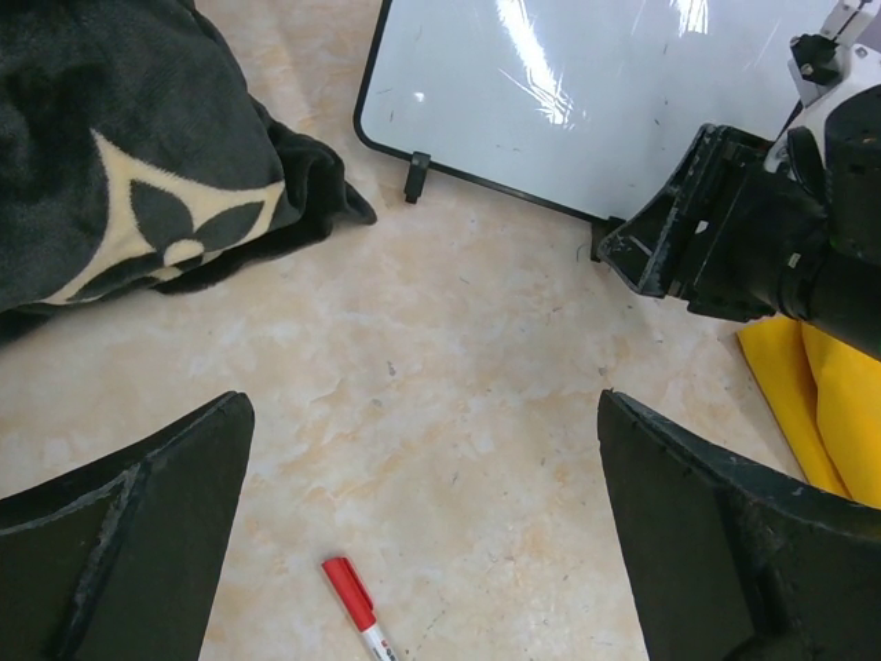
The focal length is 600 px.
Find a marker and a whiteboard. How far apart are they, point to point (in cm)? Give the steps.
Marker: at (337, 568), depth ≈ 32.8 cm
Whiteboard: at (552, 95), depth ≈ 41.6 cm
Difference in the image plane ≈ 32.7 cm
Depth difference = 41.6 - 32.8 = 8.8 cm
Distance = √(difference in the image plane² + depth difference²) = √(32.7² + 8.8²) = 33.9 cm
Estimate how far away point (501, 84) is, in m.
0.414
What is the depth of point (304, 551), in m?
0.336
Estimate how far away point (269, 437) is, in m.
0.360
